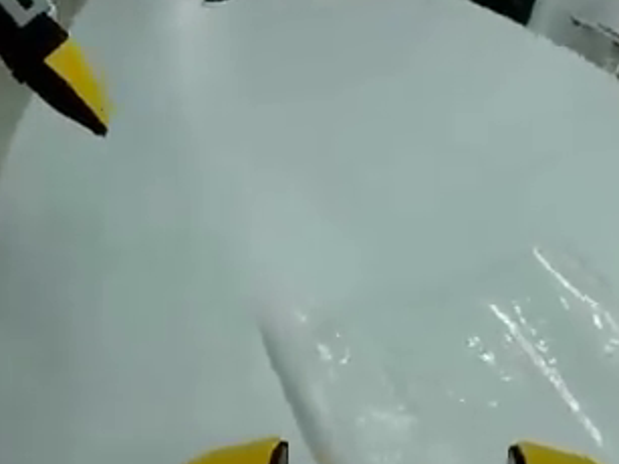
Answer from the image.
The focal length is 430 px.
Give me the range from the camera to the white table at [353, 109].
42.0 cm

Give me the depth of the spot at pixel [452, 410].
18.8 cm

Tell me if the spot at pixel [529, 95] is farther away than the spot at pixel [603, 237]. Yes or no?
yes

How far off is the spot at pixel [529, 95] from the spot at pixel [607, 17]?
278.4 cm

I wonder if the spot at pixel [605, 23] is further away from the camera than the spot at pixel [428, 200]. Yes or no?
yes

